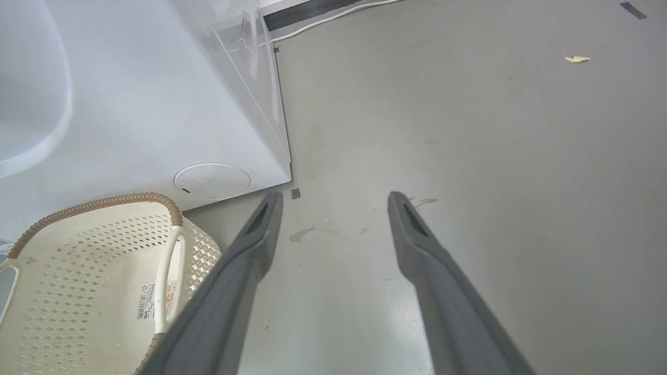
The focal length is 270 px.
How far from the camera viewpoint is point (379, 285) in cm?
39.8

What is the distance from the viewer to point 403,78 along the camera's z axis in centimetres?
57.6

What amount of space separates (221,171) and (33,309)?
1.153 feet

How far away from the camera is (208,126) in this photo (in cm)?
31.5

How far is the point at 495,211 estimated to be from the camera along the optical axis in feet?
1.374

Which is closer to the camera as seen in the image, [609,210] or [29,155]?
[29,155]

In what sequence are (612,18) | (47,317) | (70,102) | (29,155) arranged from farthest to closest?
(612,18) → (47,317) → (29,155) → (70,102)

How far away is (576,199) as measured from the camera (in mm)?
401

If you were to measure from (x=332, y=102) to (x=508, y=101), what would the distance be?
34.7 centimetres

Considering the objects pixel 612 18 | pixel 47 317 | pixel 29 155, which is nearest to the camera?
pixel 29 155

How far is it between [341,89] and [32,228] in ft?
1.955

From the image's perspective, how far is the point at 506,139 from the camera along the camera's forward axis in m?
0.470

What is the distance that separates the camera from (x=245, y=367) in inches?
14.77

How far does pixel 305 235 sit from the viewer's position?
45.6cm

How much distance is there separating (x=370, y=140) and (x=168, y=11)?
15.06 inches

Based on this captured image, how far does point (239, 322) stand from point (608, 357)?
1.560 ft

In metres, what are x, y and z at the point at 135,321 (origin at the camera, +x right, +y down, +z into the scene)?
(-0.334, 0.226, 0.426)

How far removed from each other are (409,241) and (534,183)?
45.2 cm

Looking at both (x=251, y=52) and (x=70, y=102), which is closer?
(x=70, y=102)

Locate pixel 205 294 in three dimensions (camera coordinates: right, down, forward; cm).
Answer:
(-3.2, 2.7, 6.5)

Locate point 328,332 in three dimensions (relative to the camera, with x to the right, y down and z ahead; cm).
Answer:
(-0.8, 20.8, 38.0)

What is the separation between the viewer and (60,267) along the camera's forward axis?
405 millimetres
